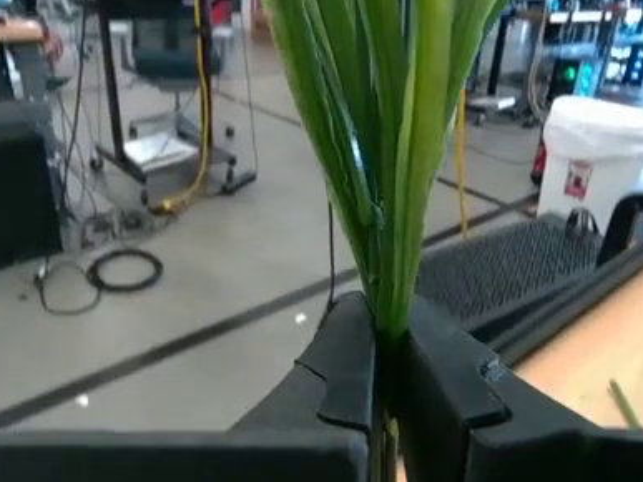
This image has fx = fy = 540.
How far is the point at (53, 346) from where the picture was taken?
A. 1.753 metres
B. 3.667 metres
A.
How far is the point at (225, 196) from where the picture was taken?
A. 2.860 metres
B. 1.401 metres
A.
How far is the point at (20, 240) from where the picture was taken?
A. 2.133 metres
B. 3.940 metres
A.
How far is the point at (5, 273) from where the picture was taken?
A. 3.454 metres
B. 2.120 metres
B.
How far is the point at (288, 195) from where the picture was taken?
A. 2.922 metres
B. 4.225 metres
A.
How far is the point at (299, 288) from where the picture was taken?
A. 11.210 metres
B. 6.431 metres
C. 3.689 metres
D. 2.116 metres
D.
